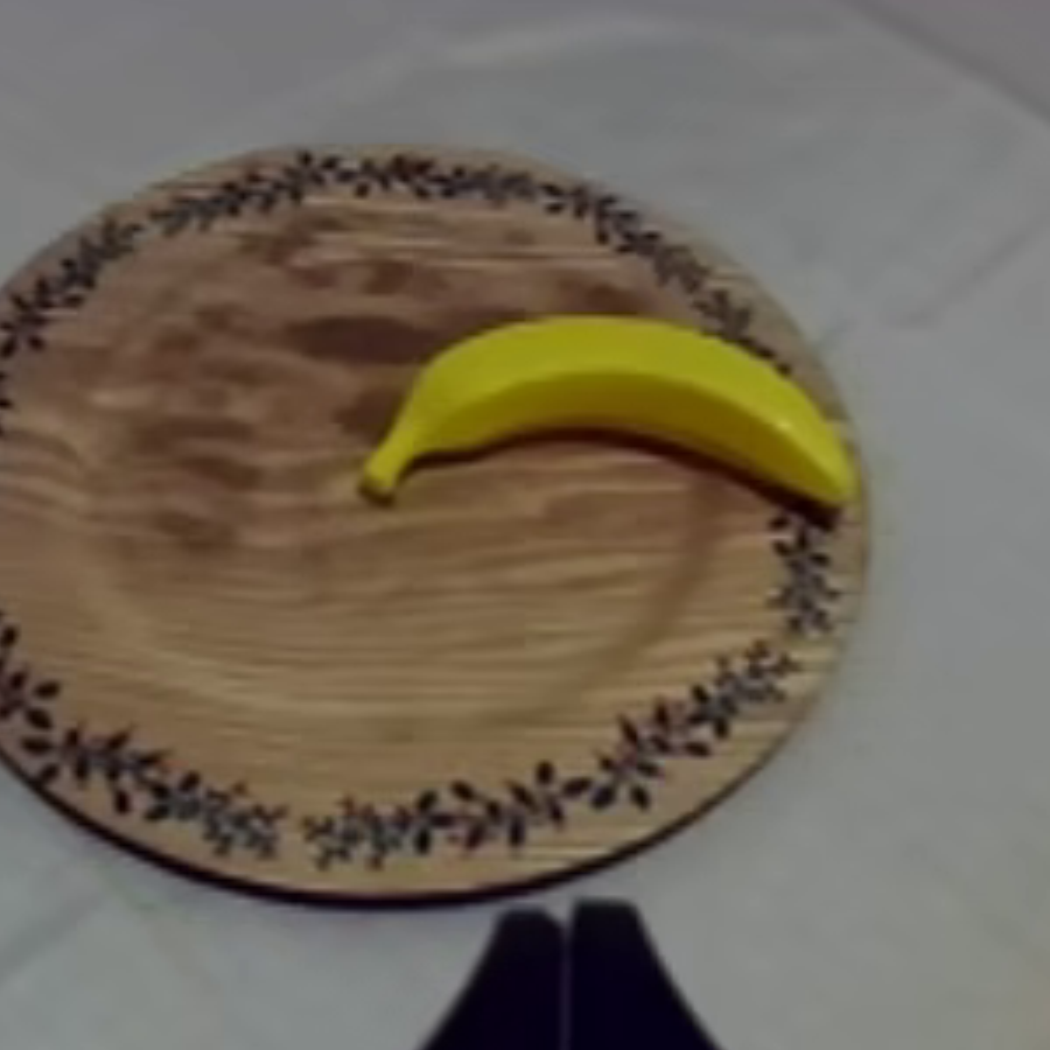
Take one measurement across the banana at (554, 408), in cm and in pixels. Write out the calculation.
Real span: about 12.9 cm
Edges: (401, 406), (821, 412)
Apparent span = sqrt((821 - 401)^2 + (412 - 406)^2) = 420 px
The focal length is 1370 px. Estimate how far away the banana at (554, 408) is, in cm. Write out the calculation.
Depth = focal length * real span / apparent span = 1370 * 12.9 / 420 = 42.1 cm
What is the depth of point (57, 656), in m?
0.355
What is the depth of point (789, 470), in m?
0.412
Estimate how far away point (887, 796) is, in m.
0.387
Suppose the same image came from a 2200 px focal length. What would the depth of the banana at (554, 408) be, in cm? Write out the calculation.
Depth = focal length * real span / apparent span = 2200 * 12.9 / 420 = 67.6 cm
